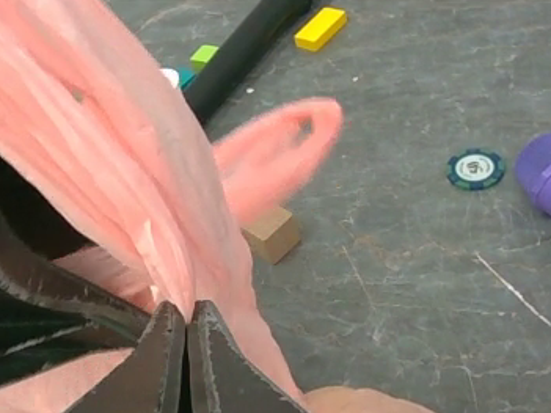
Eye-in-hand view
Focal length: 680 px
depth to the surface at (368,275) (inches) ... 18.7
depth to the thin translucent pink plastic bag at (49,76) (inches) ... 4.9
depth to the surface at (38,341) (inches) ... 8.3
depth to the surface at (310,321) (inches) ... 18.1
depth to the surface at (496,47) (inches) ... 23.7
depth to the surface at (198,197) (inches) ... 5.5
